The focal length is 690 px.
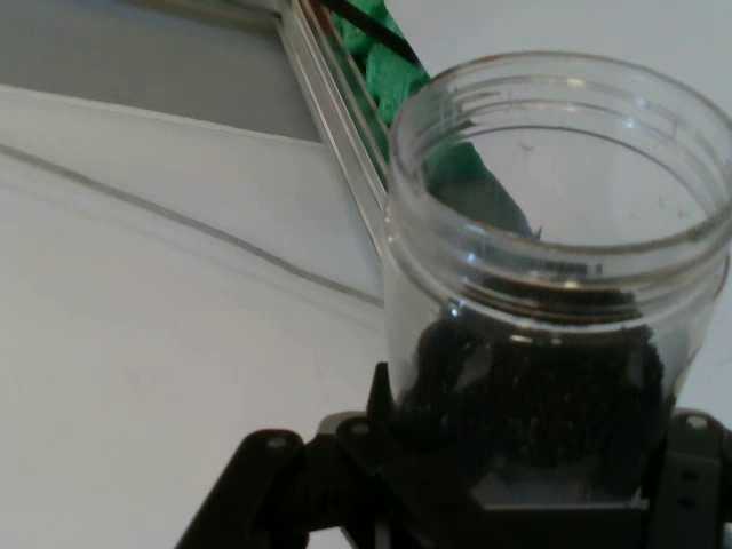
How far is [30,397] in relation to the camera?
1.585ft

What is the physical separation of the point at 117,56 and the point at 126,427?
0.482 metres

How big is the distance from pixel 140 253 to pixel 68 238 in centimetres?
5.9

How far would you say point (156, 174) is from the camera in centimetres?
69.0

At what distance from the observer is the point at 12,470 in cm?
44.6

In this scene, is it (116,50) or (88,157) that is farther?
(116,50)

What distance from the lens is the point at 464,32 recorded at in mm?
579

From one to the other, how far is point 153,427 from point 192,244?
0.649 feet

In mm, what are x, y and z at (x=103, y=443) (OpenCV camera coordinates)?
(-182, 117, 483)

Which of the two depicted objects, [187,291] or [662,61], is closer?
[662,61]

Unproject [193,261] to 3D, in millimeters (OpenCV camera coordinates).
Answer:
(-157, -12, 632)

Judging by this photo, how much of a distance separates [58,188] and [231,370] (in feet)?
0.763

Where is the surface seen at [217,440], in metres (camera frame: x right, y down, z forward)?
(-0.111, 0.124, 0.518)

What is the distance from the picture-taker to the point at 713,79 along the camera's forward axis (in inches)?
14.95

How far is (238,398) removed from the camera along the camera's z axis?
0.551 metres

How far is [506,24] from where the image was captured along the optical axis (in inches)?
21.00

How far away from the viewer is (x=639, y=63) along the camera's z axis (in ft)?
1.388

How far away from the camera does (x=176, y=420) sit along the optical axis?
1.693 ft

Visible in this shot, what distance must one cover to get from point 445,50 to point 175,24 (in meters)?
0.455

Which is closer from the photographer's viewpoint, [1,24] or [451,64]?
[451,64]

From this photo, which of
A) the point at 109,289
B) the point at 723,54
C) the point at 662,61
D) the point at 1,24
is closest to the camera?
the point at 723,54

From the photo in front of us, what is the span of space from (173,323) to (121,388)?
3.02 inches

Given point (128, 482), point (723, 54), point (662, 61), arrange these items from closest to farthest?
1. point (723, 54)
2. point (662, 61)
3. point (128, 482)
